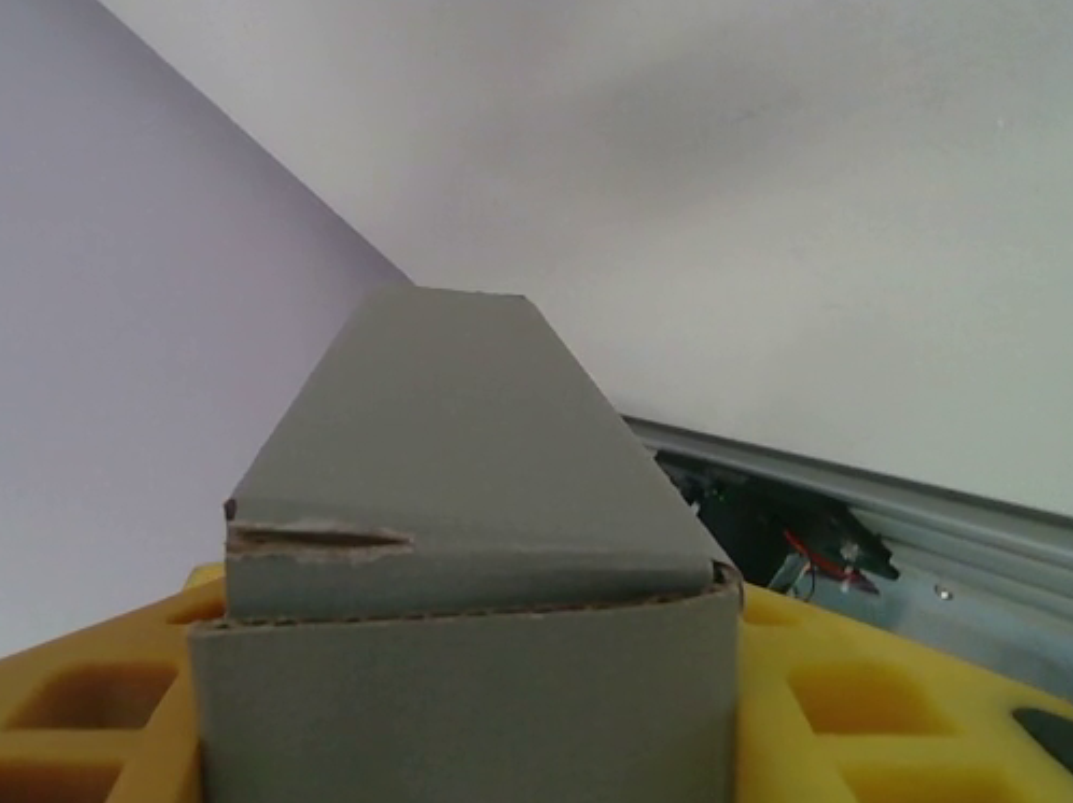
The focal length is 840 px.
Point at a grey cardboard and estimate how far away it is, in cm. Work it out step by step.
Location: (479, 625)
Endpoints: (227, 554), (722, 554)
Size in the image = 722 - 227 = 495 px
Real size ≈ 3.6 cm
Distance from the camera = focal length * real size / size in the image = 840 * 3.6 / 495 = 6.1 cm
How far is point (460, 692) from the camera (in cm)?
5.9
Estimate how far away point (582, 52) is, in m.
0.270
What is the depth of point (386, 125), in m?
0.460
